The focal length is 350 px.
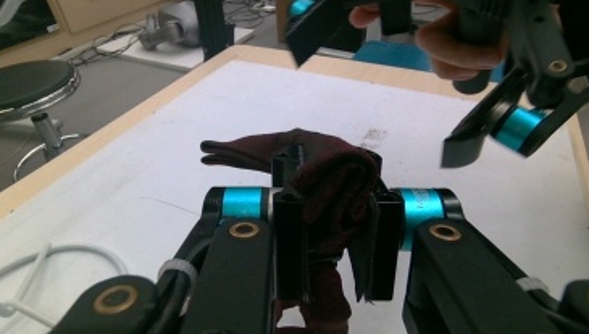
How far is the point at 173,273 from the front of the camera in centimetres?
6.5

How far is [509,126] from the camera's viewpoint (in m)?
0.13

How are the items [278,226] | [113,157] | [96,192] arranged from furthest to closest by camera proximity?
[113,157], [96,192], [278,226]

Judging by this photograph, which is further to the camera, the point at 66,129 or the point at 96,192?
the point at 66,129

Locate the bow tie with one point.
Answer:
(331, 176)

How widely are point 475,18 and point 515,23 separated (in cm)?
4.5

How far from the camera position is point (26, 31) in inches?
83.95

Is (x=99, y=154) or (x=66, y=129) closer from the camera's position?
(x=99, y=154)

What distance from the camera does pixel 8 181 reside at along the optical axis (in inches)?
53.10

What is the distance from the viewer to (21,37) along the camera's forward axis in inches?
83.30

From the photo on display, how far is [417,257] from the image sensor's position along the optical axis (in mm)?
72

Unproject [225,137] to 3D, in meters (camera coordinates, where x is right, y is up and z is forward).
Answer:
(-0.086, 0.036, 0.431)

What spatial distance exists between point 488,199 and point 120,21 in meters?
3.06

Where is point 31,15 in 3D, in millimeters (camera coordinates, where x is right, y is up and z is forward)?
(-1669, 962, 2135)

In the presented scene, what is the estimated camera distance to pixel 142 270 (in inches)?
11.35

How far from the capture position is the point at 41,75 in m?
1.02

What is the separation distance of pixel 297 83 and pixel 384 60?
1278mm

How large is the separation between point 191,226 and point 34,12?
8.595 feet
